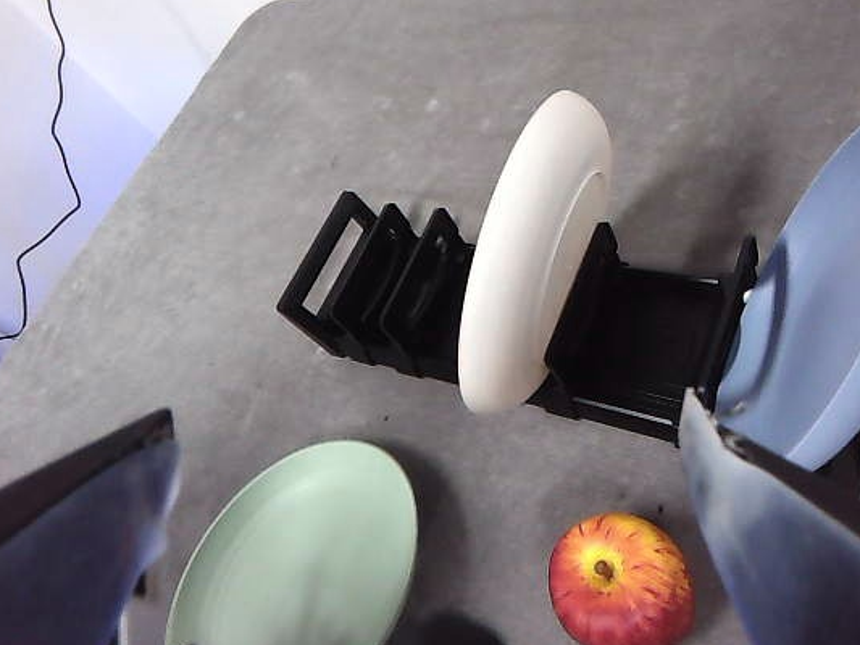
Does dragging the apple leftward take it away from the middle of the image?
no
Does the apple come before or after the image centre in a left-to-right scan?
after
